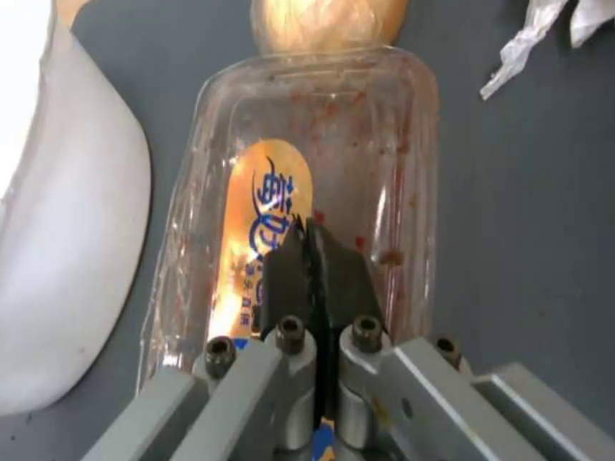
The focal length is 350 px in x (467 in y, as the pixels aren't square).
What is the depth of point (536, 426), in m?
0.064
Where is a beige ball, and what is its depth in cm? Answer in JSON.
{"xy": [295, 16], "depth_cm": 16.5}
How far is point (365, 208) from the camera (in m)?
0.147
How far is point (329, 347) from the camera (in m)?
0.094
